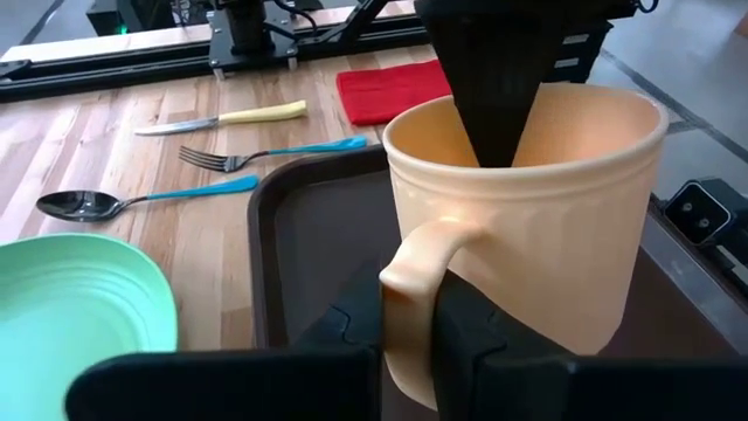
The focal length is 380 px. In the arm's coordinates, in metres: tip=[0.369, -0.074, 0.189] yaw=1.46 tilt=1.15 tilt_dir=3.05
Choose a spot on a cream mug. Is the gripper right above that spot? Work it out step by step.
Cream mug: at (527, 222)
Where the gripper would land: (411, 279)
Error right in the image: about 0.030 m
Error up in the image: about 0.003 m
Image right, in the arm's axes = (cos(yaw), sin(yaw)) = (cos(1.46), sin(1.46)) = (0.111, 0.994)
Image up, in the arm's axes = (-sin(yaw), cos(yaw)) = (-0.994, 0.111)
Move = error right * image right + error up * image up = 0.030 * (0.111, 0.994) + 0.003 * (-0.994, 0.111) = (0.000, 0.030) m
New position = tip + move = (0.369, -0.074) + (0.000, 0.030) = (0.369, -0.044) m
Distance to move = sqrt(0.000^2 + 0.030^2) = 0.030 m
Lined up (within 0.02 m)? 0.030 >= 0.02, so no
